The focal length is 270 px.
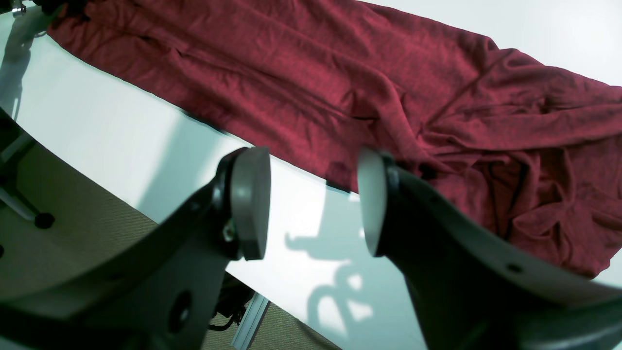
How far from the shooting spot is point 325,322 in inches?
9.54

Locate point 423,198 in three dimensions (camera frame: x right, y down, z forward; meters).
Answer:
(0.032, 0.007, 0.078)

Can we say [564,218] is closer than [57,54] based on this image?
Yes

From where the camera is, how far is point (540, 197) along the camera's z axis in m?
0.219

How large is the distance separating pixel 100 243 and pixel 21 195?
54.0 cm

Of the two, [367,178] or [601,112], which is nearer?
[367,178]

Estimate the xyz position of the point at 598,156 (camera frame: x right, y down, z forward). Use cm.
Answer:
(24.3, -1.6, 22.1)

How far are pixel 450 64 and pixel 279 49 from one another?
6.45 inches

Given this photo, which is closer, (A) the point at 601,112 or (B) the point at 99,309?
(B) the point at 99,309

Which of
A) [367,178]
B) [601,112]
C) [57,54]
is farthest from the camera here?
[57,54]

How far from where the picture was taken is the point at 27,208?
1270 millimetres

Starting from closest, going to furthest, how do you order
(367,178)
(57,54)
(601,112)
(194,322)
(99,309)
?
(99,309)
(194,322)
(367,178)
(601,112)
(57,54)

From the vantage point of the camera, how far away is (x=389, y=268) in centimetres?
24.1

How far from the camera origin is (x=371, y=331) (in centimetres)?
23.6

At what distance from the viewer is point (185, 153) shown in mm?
285

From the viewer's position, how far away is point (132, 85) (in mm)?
305

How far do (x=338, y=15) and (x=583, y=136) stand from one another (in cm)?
23.8

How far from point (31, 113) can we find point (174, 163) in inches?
8.18

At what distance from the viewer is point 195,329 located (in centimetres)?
7.4

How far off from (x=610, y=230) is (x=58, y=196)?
70.61 inches

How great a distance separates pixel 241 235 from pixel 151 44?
0.315m

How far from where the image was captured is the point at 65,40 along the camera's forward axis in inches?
12.75

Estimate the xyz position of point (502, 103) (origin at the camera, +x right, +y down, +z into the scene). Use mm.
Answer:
(166, -63, 230)
